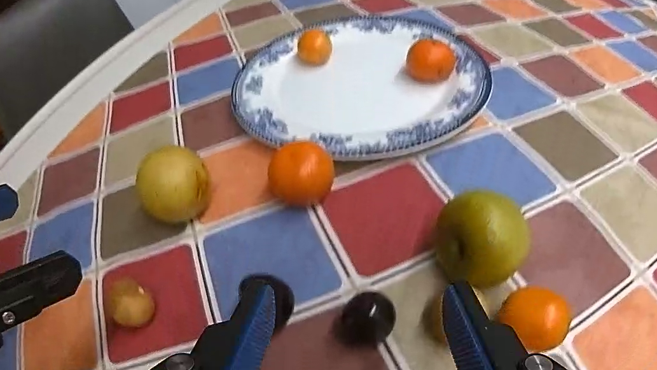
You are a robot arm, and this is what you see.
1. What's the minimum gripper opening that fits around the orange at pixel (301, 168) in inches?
approx. 1.5 in
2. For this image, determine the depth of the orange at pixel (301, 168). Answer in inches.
approx. 8.7 in
